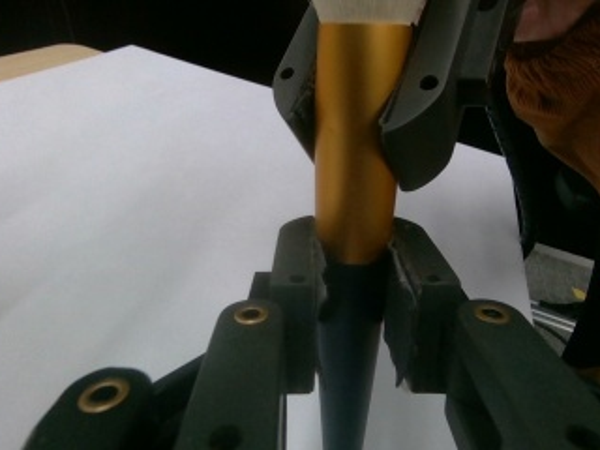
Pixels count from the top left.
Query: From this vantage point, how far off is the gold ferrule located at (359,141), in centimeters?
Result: Roughly 7.2 centimetres.
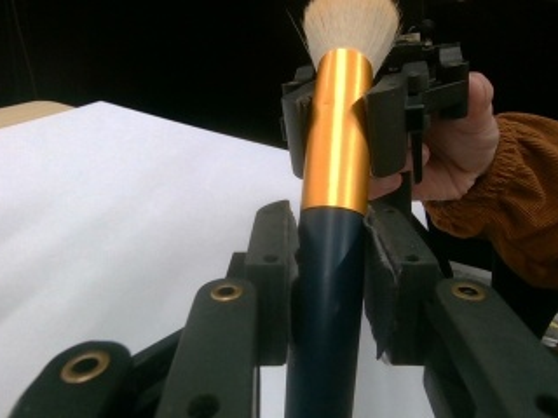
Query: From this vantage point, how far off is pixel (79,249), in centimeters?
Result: Roughly 28.2 centimetres.
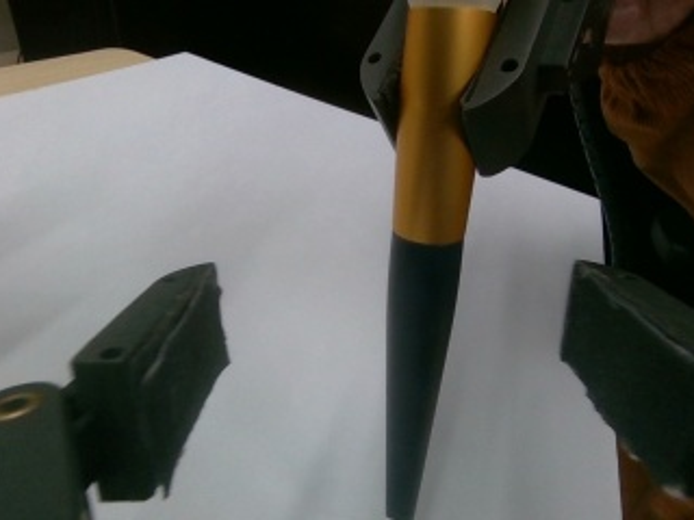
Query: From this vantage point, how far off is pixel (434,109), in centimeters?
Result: Roughly 9.2 centimetres.
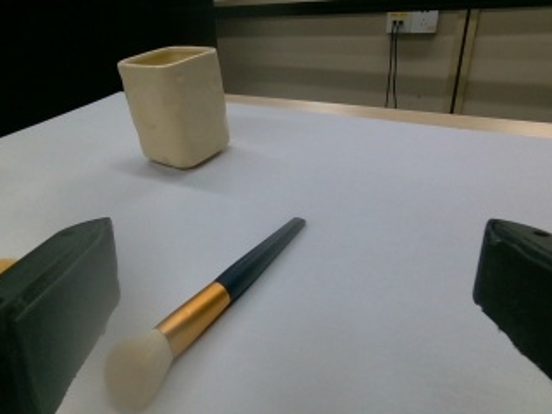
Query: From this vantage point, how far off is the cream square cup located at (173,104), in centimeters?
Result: Roughly 34.9 centimetres.
